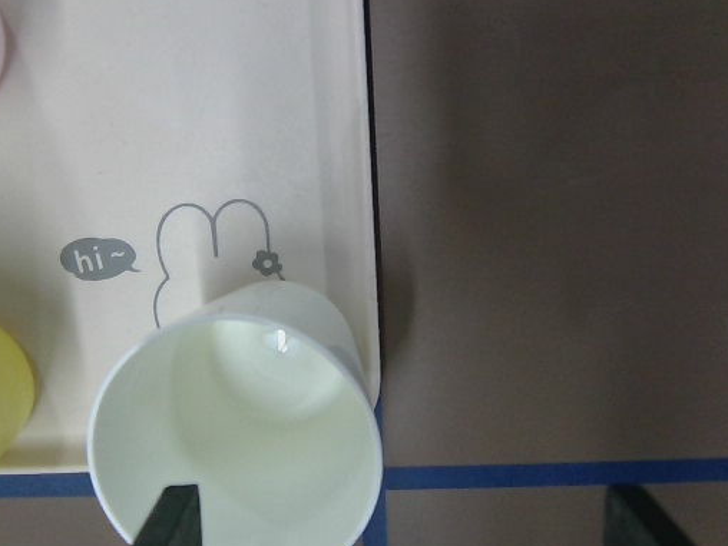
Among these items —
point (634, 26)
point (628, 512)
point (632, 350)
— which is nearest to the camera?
point (628, 512)

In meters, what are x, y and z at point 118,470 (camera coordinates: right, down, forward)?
(-0.067, 0.054, 0.181)

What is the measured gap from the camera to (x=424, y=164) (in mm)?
238

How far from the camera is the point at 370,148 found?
23.6 centimetres

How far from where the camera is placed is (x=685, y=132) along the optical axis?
0.767ft

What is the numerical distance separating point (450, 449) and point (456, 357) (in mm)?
38

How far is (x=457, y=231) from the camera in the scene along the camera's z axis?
0.243 metres

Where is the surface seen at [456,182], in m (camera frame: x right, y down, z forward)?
(0.033, -0.033, 0.239)

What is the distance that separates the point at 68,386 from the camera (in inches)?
10.14

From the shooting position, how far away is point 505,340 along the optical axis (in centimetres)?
25.2

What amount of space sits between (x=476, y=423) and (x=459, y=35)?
14.4 cm

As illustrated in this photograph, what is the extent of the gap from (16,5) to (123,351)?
0.129m

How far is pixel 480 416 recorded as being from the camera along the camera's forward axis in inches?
10.20

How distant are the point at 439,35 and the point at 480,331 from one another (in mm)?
108

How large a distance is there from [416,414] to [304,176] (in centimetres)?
10.1

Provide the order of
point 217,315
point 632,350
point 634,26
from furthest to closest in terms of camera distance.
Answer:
point 632,350 → point 634,26 → point 217,315

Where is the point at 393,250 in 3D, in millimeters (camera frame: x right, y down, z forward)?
(11, -8, 245)

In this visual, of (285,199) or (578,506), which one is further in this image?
(578,506)

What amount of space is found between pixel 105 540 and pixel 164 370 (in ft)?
0.363

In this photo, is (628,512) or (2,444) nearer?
(628,512)

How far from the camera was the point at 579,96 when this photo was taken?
0.232m

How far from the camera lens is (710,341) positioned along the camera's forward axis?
0.250 meters

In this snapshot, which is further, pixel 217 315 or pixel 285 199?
pixel 285 199
